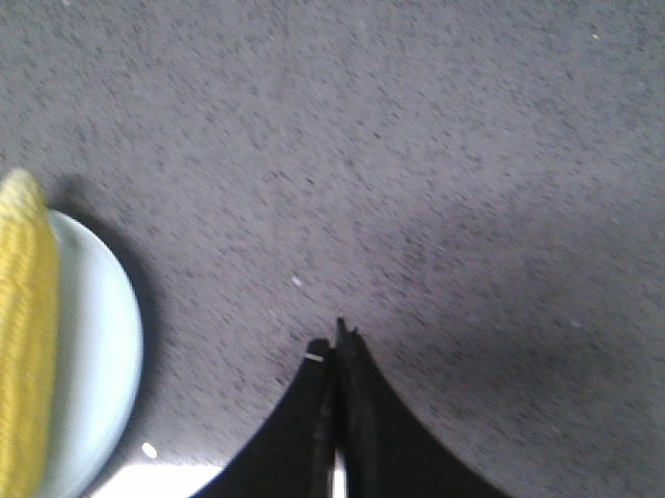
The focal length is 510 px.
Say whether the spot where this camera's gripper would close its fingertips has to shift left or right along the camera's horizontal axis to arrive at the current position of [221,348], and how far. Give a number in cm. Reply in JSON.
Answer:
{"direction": "left", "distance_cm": 6.3}

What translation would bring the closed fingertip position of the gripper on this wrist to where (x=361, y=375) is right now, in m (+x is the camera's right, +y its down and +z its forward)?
(0.003, -0.007, -0.023)

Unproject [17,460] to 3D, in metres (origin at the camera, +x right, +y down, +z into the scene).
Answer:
(-0.146, 0.104, 0.241)

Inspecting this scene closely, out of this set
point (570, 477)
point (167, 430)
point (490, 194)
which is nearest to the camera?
point (570, 477)

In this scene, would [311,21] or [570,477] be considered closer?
[570,477]

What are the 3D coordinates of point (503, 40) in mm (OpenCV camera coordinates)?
(109, -123, 324)

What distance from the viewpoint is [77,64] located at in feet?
1.121

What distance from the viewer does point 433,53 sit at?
0.325 m

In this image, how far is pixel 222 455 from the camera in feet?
0.883

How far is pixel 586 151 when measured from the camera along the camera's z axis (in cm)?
30.0

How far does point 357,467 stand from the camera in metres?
0.074

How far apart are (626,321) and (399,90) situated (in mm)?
183

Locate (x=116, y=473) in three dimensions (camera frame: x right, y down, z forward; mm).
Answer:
(-111, 124, 271)

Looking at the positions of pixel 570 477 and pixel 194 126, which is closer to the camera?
pixel 570 477

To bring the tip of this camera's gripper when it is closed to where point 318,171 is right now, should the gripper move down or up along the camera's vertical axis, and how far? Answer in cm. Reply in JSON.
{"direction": "up", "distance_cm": 7.1}

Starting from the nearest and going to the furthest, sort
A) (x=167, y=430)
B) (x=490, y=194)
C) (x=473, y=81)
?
(x=167, y=430) < (x=490, y=194) < (x=473, y=81)

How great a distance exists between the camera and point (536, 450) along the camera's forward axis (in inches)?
10.19

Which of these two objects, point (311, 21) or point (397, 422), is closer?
point (397, 422)

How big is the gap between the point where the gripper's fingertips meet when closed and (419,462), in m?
0.049

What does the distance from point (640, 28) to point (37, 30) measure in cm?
39.3

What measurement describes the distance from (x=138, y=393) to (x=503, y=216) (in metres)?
0.226

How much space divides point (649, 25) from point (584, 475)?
0.877 feet

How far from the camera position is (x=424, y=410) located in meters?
0.268

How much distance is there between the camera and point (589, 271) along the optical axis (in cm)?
28.1

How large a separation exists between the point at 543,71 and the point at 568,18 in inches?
1.64

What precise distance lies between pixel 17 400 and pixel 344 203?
0.193m

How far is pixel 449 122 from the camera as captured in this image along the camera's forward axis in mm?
311
